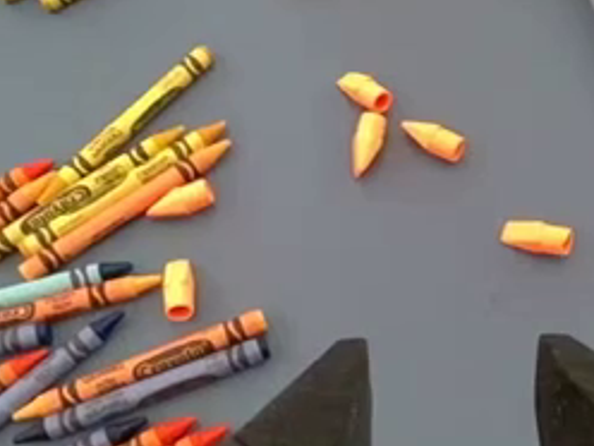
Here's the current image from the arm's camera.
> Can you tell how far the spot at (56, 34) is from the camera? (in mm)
About 353 millimetres.
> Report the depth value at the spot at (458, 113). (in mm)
About 305 millimetres.
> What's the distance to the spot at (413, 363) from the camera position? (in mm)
About 264 millimetres.
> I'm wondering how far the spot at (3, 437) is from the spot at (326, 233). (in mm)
About 132 millimetres.
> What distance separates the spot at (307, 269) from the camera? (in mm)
About 286 millimetres.
